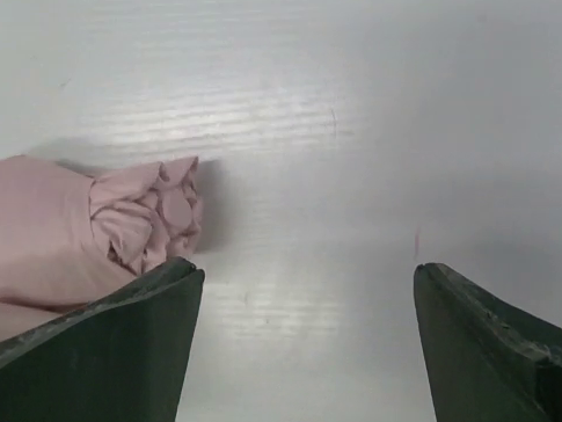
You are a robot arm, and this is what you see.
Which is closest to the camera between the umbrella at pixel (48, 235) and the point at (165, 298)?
the point at (165, 298)
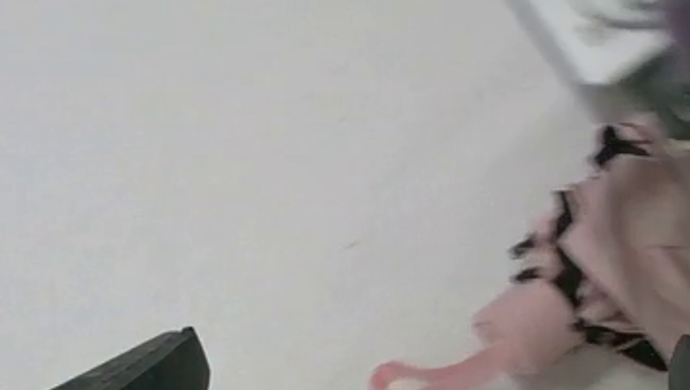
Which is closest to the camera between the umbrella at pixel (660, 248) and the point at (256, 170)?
the umbrella at pixel (660, 248)
